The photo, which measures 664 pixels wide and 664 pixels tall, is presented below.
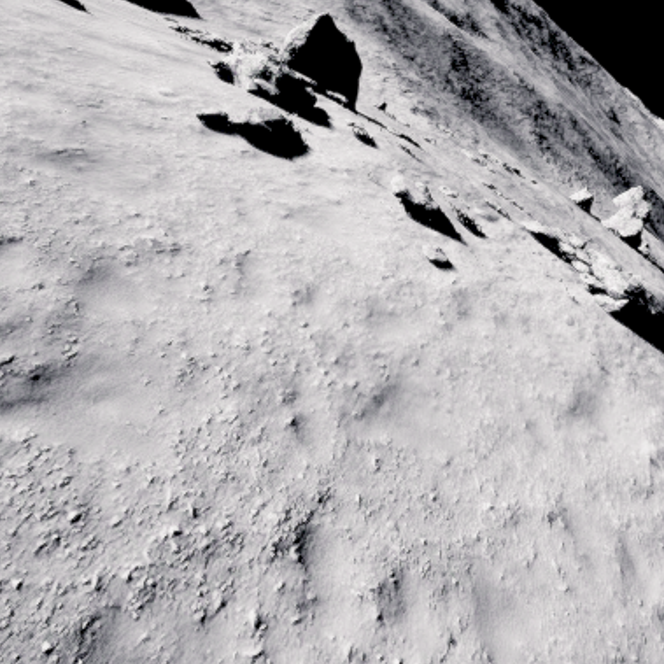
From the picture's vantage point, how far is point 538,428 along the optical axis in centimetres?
929

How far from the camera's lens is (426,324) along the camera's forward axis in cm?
950

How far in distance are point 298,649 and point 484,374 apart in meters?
5.27

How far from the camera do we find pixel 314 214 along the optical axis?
10451 millimetres

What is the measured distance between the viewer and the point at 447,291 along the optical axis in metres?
10.5

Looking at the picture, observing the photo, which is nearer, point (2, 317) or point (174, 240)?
point (2, 317)

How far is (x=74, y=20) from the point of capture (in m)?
12.5

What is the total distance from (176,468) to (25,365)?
183 cm

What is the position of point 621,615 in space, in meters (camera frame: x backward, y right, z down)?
(-7.77, 3.72, 3.54)

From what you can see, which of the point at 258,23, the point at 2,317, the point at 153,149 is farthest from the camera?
the point at 258,23

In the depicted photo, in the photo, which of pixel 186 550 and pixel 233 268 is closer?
pixel 186 550

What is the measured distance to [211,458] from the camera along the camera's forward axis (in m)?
6.28

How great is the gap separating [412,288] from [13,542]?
23.0 feet

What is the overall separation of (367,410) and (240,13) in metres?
36.9

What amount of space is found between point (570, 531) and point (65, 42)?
12.7 m

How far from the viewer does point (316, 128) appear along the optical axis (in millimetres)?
13552

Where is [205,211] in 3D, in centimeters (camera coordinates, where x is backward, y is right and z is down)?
(-907, -207, -204)

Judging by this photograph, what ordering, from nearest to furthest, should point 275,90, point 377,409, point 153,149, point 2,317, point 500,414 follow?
point 2,317
point 377,409
point 500,414
point 153,149
point 275,90

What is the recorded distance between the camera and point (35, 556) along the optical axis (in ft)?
16.0

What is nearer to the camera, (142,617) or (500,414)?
(142,617)

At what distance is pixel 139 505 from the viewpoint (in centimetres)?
558

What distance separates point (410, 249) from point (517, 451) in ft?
14.1

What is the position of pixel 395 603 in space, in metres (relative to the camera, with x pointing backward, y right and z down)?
(-6.29, 0.66, 2.73)
